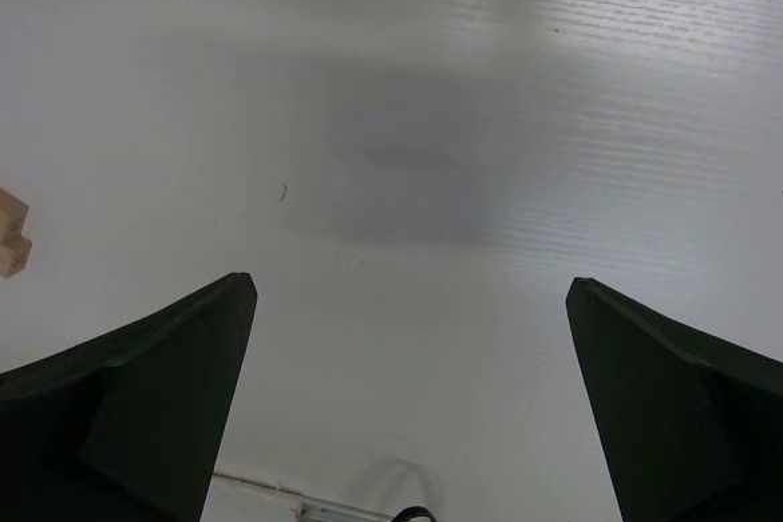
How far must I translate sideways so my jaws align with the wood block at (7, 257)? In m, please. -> Roughly 0.253 m to the left.
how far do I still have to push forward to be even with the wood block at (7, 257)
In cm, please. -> 11.5 cm.
